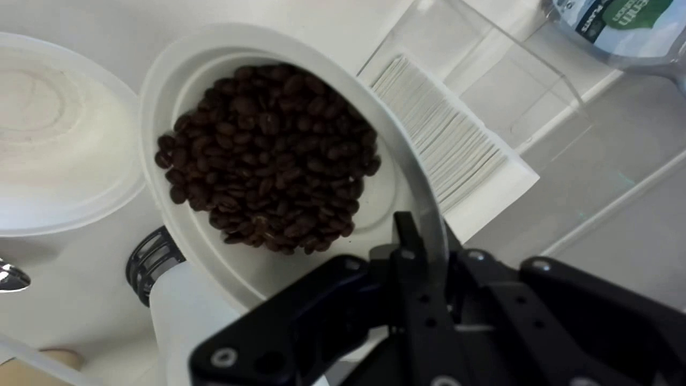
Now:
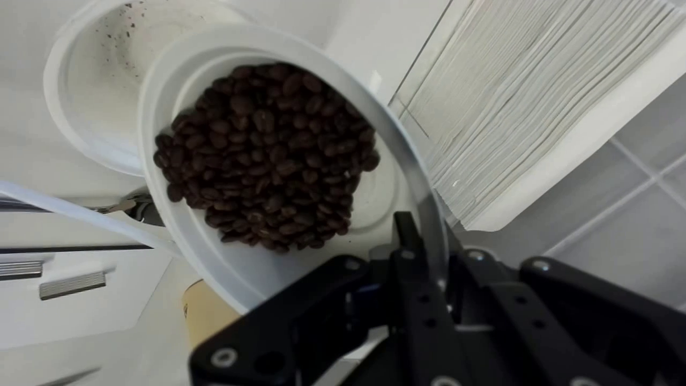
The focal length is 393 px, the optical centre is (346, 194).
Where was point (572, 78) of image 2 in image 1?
hidden
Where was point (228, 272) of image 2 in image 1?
moved
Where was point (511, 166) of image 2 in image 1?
hidden
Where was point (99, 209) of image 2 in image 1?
out of view
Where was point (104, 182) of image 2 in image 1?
out of view
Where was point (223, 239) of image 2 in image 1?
moved
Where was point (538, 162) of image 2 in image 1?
hidden
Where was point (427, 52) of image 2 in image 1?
hidden
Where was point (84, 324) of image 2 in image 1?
out of view
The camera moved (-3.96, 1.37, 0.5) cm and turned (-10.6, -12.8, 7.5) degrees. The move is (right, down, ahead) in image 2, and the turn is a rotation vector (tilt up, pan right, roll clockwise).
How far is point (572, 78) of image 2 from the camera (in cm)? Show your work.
Same point in image 1: hidden, so can't triangulate
Estimated depth ≈ 31.1 cm
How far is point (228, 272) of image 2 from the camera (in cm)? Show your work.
Same point in image 1: it moved, so can't triangulate
Estimated depth ≈ 21.0 cm
